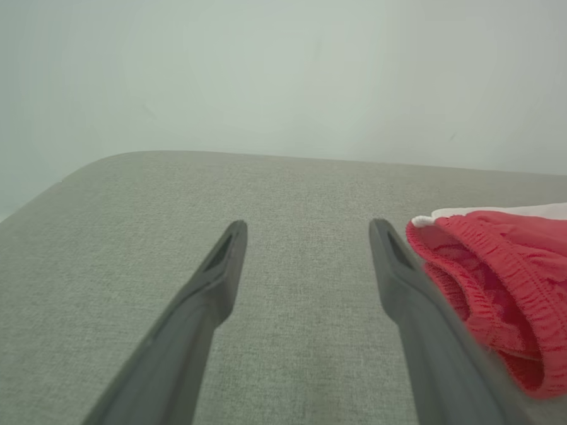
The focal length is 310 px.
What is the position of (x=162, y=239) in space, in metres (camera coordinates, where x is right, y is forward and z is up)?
(-0.103, 0.266, -0.023)

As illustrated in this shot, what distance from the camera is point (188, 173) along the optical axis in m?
0.378

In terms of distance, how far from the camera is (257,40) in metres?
0.508

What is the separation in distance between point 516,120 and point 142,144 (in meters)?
0.712

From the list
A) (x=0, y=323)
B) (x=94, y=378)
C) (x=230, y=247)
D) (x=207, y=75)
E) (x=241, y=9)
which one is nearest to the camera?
(x=230, y=247)

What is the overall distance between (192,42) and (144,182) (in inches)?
11.61

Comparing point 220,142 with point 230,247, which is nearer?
point 230,247

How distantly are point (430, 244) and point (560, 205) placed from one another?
0.198 m

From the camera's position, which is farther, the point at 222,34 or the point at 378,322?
the point at 222,34

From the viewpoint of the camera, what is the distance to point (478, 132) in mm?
543

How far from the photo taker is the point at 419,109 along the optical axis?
536 millimetres

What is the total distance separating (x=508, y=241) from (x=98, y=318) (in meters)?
0.264

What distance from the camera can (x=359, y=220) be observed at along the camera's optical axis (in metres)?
0.282

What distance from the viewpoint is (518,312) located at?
0.157 m

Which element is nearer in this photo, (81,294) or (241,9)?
(81,294)

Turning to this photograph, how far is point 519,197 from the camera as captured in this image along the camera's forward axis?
325mm

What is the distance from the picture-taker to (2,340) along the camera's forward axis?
7.66 inches

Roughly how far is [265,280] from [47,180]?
68.9cm

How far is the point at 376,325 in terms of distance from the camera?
7.51 inches

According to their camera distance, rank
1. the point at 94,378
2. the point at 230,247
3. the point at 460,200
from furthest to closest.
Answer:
1. the point at 460,200
2. the point at 94,378
3. the point at 230,247

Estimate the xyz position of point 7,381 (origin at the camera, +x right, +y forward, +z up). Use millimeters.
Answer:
(-159, 173, -98)

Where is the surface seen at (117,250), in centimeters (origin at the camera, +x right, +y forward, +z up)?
(-13.7, 25.8, -3.1)

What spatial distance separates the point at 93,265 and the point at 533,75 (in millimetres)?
686
